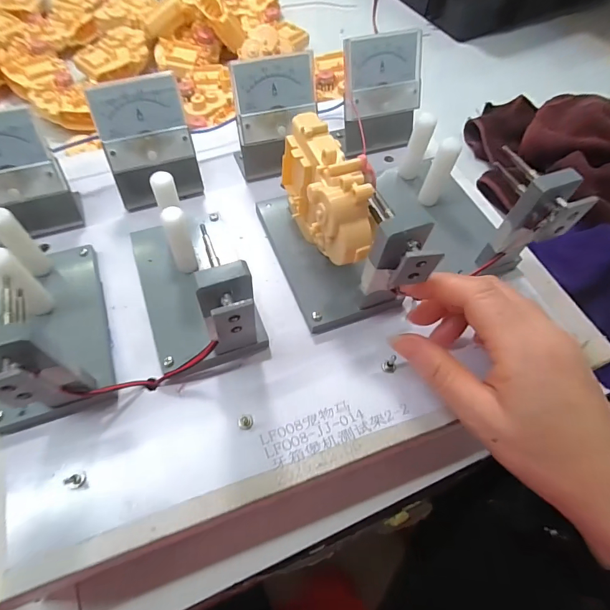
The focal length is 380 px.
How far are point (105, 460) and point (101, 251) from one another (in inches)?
5.92

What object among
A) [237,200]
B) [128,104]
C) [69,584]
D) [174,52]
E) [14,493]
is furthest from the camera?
[174,52]

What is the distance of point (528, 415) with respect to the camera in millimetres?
187

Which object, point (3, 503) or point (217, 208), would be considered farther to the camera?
point (217, 208)

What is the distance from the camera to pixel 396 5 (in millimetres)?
649

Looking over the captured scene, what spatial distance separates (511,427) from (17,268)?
0.913ft

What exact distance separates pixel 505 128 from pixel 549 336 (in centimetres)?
35.2

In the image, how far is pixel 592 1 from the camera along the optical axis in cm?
65.2

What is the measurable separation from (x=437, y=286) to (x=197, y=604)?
0.249 metres

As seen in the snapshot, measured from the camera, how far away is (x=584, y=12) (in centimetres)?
66.0

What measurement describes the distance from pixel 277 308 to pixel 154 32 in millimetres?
449

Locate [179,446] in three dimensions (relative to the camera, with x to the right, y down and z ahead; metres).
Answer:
(-0.074, 0.083, 0.212)

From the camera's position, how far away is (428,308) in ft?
0.808

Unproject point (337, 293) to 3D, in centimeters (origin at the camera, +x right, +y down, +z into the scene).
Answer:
(2.1, -0.7, 26.3)

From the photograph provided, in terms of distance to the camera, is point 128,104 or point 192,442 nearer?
point 192,442

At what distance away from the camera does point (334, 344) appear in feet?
0.829

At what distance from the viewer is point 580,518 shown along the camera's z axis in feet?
0.614

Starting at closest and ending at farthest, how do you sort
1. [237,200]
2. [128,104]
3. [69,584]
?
1. [69,584]
2. [128,104]
3. [237,200]

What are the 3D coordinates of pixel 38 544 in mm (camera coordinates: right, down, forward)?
(-138, 125, 180)

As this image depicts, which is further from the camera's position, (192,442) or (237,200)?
(237,200)

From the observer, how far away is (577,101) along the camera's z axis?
452 millimetres

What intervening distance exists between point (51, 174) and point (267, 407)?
0.218m

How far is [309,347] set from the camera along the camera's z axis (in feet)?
0.824
